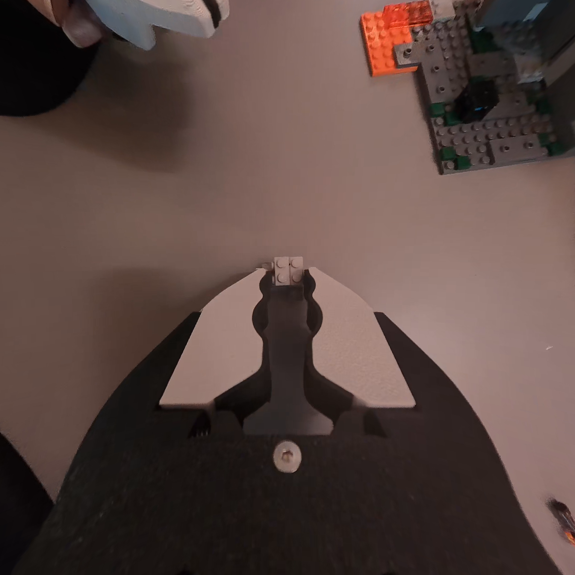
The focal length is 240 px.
> depth of the surface at x=519, y=484
[a] 0.204 metres [b] 0.141 metres [c] 0.098 metres [d] 0.293 metres
b
> Next, the distance between the blurred model located at x=485, y=102 and the table located at x=280, y=193.
[a] 0.086 metres [b] 0.139 metres
b
> What distance is the table located at x=280, y=193 from the camera at?
[a] 0.108 metres [b] 0.162 metres [c] 0.072 metres
b
> Which of the blurred model located at x=485, y=102 and the surface at x=443, y=412 is at the front, depth-wise?
[a] the blurred model located at x=485, y=102 [b] the surface at x=443, y=412
b
> How far apart, point to point, are the surface at x=72, y=243 and the surface at x=304, y=5?
[a] 0.163 metres [b] 0.078 metres [c] 0.113 metres [d] 0.237 metres
d
> Which is more close to camera, the surface at x=429, y=415 or the surface at x=72, y=243?
[a] the surface at x=429, y=415 [b] the surface at x=72, y=243
a
